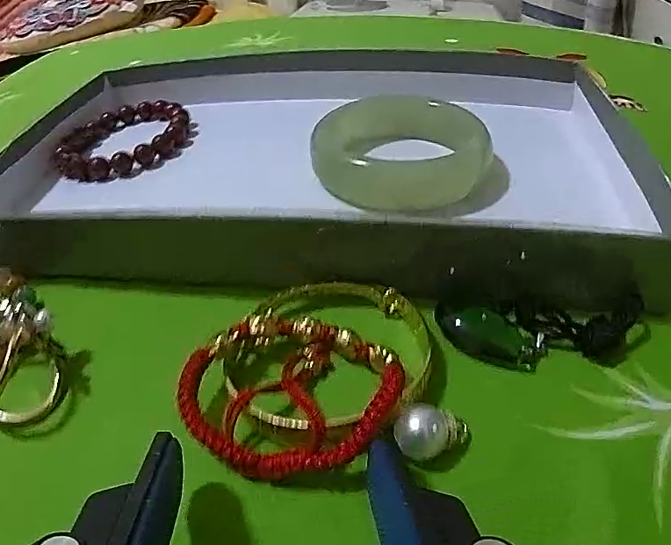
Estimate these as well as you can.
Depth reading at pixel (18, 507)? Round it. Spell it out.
Twelve centimetres

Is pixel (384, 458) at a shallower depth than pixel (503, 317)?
Yes

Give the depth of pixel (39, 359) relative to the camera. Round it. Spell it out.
Sixteen centimetres

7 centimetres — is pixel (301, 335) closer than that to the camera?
No

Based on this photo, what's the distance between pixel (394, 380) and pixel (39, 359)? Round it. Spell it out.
Twelve centimetres

